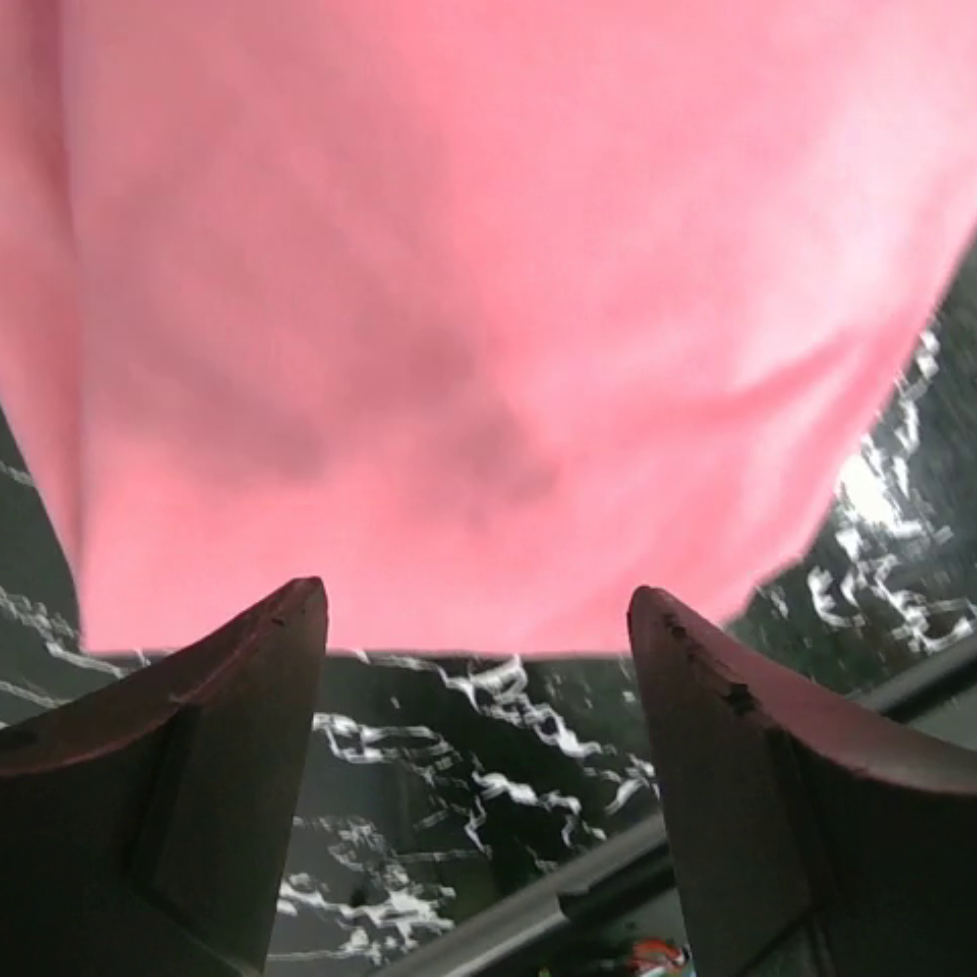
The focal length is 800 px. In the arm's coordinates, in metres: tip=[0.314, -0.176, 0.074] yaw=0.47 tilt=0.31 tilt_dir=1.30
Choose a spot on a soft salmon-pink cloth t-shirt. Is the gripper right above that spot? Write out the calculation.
Soft salmon-pink cloth t-shirt: at (483, 314)
Going straight down, the gripper lands at: (446, 485)
Offset right in the image ≈ 0.009 m
Offset up in the image ≈ 0.040 m
Image right, in the arm's axes = (cos(yaw), sin(yaw)) = (cos(0.47), sin(0.47)) = (0.892, 0.453)
Image up, in the arm's axes = (-sin(yaw), cos(yaw)) = (-0.453, 0.892)
Move = offset right · image right + offset up · image up = 0.009 · (0.892, 0.453) + 0.040 · (-0.453, 0.892) = (-0.010, 0.040) m
New position = tip + move = (0.314, -0.176) + (-0.010, 0.040) = (0.304, -0.136) m
Length of the move = √((-0.010)² + 0.040²) = 0.041 m
Lined up (within 0.02 m)? 0.041 ≥ 0.02, so no
